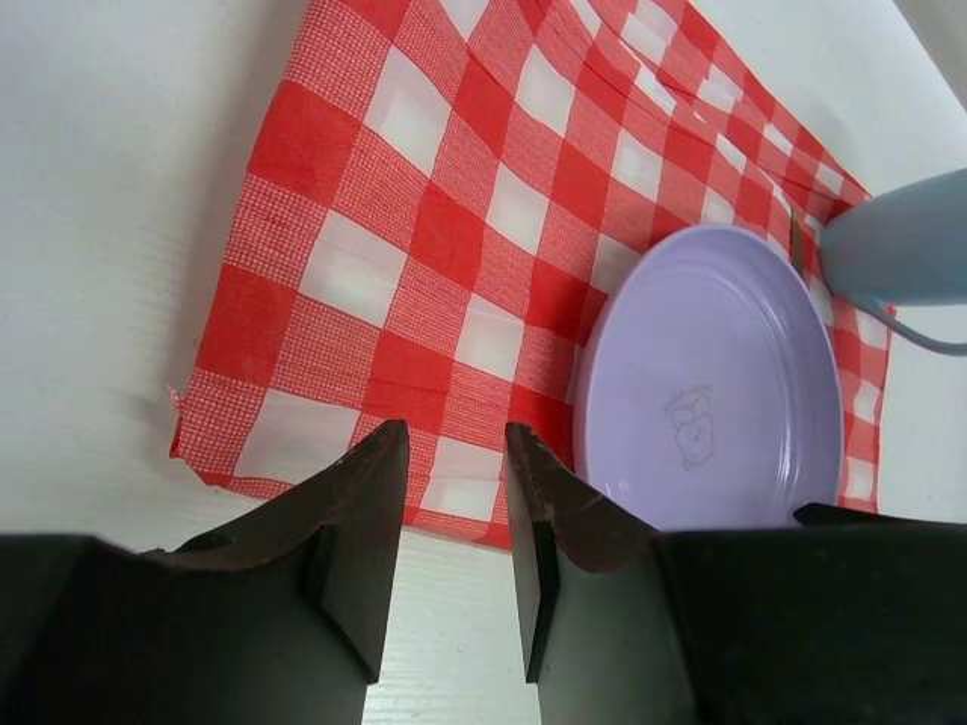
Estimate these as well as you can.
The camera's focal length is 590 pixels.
Query: Would cropping away the right half of the photo leave the light blue mug at (895, 249) in it?
Result: no
Query: If the gripper's shell got scuffed by the light blue mug at (895, 249), which side, left or right in the camera's view, would the scuff least likely be on?
Result: left
